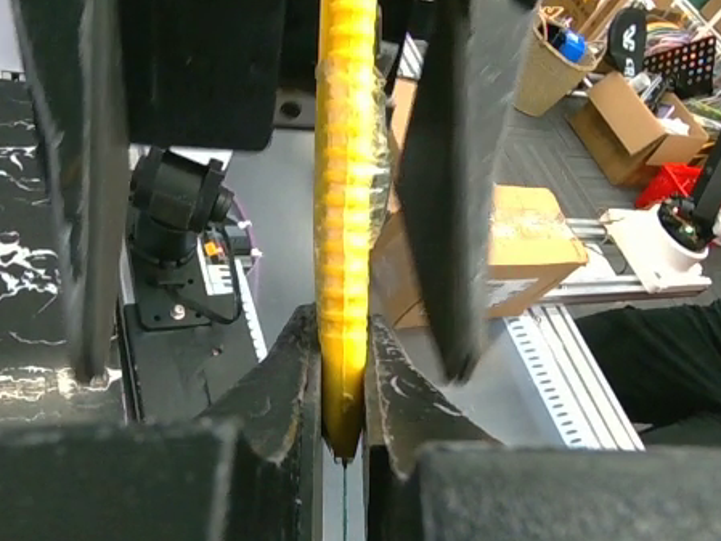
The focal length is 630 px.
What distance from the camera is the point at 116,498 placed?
33 mm

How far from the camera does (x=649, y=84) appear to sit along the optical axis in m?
2.968

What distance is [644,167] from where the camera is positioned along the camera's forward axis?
2.908 metres

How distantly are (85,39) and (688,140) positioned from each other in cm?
322.2

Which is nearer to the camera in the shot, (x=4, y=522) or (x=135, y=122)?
(x=4, y=522)

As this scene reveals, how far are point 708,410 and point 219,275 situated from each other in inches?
30.32

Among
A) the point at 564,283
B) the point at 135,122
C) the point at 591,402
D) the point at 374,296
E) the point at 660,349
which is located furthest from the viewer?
the point at 660,349

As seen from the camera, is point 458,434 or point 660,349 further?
point 660,349

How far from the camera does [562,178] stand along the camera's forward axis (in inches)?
109.01

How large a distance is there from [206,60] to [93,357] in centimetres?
8.1

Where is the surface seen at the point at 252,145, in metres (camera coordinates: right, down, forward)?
(-0.030, -0.035, 0.172)

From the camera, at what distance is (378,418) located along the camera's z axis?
0.084m

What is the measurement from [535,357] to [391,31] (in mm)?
694

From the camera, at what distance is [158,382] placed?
56.9 centimetres

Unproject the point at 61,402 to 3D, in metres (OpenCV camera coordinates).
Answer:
(-0.251, 0.110, 0.527)

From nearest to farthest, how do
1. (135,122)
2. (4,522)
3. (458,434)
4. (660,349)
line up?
(4,522), (458,434), (135,122), (660,349)

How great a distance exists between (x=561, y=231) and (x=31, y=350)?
0.575 m

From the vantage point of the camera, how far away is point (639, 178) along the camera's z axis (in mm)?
2979

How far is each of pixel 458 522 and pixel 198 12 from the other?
0.140 metres

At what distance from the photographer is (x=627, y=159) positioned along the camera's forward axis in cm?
287.4

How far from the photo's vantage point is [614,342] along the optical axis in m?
1.104

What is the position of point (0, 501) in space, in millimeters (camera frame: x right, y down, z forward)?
(-18, 12, 32)

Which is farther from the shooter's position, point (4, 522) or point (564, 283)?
point (564, 283)
